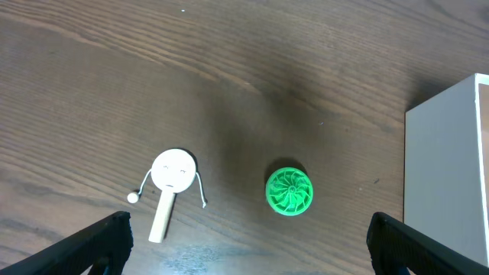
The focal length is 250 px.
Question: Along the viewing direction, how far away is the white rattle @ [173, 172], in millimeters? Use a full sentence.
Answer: The depth of the white rattle @ [173, 172] is 283mm.

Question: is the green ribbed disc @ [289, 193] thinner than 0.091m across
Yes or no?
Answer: Yes

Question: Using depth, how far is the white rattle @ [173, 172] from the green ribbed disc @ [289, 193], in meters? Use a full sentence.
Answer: The vector from the white rattle @ [173, 172] to the green ribbed disc @ [289, 193] has a length of 0.131m.

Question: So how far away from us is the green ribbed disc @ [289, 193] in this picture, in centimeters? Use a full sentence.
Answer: The green ribbed disc @ [289, 193] sits 26.5cm from the camera.

